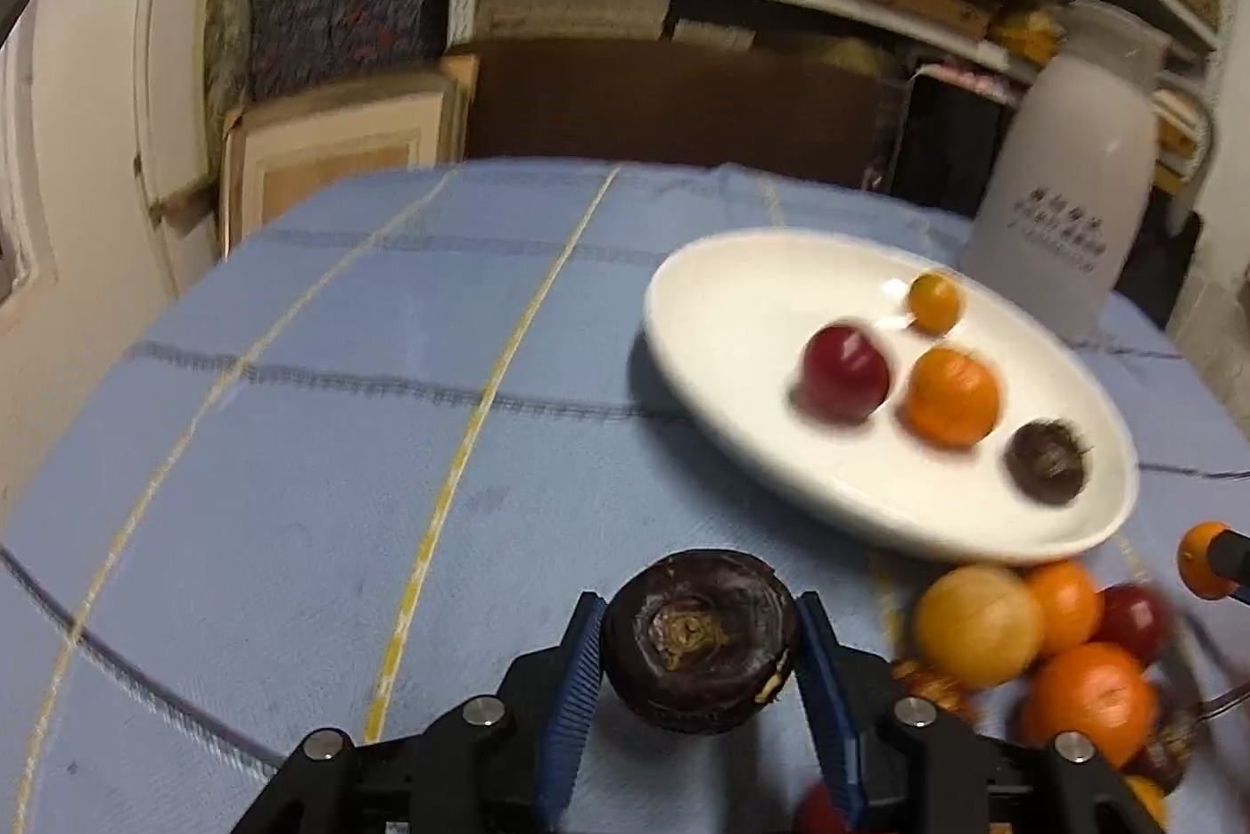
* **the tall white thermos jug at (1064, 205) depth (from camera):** 12 inches
